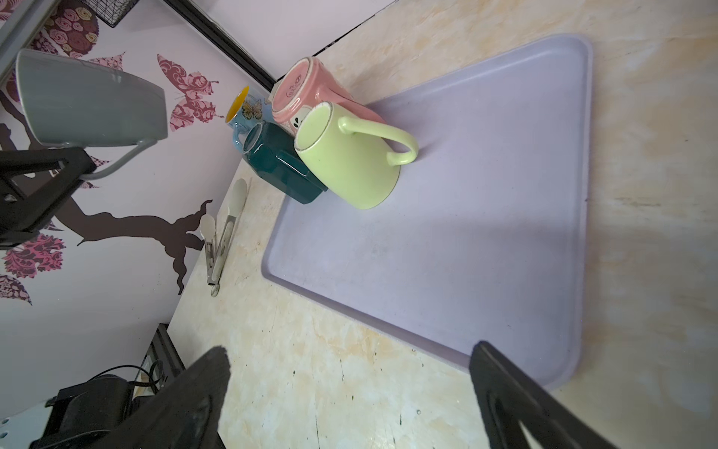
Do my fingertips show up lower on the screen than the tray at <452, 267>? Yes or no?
Yes.
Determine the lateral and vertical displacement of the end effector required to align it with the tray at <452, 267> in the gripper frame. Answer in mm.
To line the gripper up with the tray at <452, 267> in its own frame, it should move 87 mm to the right and 45 mm down.
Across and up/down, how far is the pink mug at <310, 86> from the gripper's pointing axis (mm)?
Go 47 mm to the left and 83 mm up.
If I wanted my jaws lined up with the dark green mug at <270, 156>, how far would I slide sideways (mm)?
Best guess: 107 mm to the left.
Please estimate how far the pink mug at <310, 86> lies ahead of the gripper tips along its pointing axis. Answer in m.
Still 0.248 m.
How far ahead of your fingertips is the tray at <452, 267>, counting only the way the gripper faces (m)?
Approx. 0.113 m.
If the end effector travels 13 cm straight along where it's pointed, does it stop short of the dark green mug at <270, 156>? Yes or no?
Yes.
